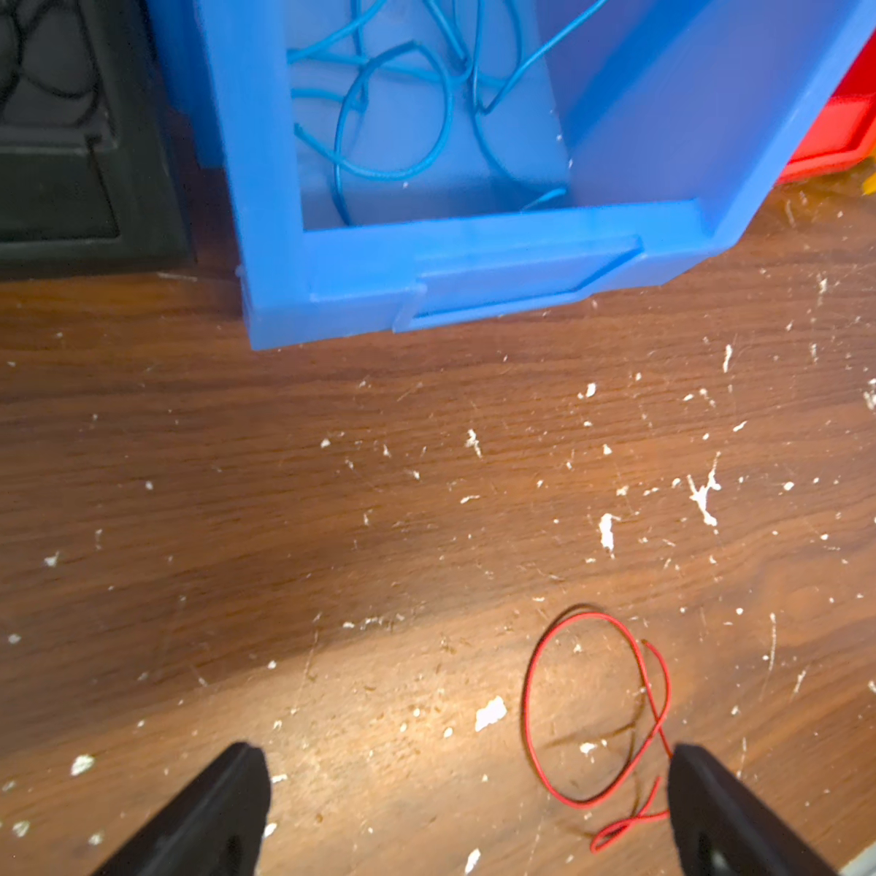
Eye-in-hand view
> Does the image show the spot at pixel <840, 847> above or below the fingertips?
below
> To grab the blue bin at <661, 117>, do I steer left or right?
right
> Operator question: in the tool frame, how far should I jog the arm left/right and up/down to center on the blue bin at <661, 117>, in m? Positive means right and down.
[0.065, -0.114]
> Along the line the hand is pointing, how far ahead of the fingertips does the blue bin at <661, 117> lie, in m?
0.130
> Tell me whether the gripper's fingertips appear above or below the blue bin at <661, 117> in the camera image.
below
